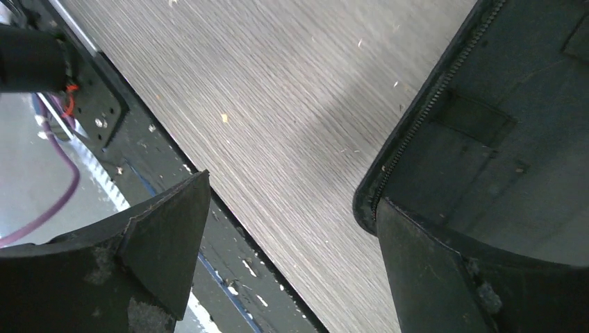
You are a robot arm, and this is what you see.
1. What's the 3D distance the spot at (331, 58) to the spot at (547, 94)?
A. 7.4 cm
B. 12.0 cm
B
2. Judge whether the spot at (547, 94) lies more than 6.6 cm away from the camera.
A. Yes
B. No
A
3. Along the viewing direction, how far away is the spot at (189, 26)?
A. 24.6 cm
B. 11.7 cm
A
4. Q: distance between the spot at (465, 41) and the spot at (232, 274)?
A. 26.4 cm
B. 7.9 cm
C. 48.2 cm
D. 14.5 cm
A
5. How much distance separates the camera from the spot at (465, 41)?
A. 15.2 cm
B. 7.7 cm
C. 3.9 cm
A
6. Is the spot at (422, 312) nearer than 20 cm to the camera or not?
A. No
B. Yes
B
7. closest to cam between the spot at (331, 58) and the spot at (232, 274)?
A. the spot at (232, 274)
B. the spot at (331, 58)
B
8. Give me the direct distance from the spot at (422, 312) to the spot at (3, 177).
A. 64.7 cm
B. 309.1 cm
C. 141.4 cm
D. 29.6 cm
A
